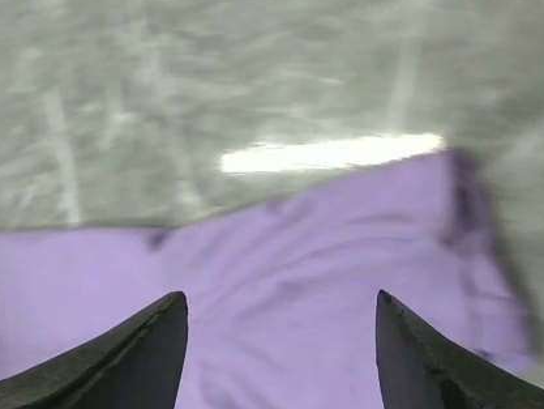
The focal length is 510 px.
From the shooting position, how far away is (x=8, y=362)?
0.456m

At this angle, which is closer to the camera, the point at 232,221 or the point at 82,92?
the point at 232,221

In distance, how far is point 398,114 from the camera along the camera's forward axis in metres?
0.255

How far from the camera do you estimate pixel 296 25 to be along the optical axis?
278mm

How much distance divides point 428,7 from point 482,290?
13.7 centimetres

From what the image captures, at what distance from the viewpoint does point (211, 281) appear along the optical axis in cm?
32.5

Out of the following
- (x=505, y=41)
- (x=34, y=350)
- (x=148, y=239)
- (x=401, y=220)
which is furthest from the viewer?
(x=34, y=350)

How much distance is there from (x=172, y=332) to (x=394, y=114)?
170mm

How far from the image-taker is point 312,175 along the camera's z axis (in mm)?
283

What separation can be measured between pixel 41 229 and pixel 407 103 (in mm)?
302

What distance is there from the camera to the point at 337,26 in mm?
267

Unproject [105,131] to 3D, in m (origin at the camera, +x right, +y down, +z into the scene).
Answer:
(-0.114, -0.050, 0.362)

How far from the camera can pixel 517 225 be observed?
0.230 m

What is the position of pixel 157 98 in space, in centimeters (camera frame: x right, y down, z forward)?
(-7.2, -6.6, 33.4)

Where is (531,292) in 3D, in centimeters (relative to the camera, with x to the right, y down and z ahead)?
(12.1, 4.0, 22.9)

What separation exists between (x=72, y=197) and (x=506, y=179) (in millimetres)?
299

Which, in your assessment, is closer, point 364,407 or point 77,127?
point 364,407

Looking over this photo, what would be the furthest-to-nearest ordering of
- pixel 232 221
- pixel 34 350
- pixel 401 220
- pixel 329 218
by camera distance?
pixel 34 350
pixel 232 221
pixel 329 218
pixel 401 220

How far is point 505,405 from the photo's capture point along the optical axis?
6.6cm

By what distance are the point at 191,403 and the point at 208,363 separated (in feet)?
0.121

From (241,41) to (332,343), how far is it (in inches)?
7.01

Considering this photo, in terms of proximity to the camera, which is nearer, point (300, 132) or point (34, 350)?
point (300, 132)

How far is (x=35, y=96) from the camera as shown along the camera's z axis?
0.395m
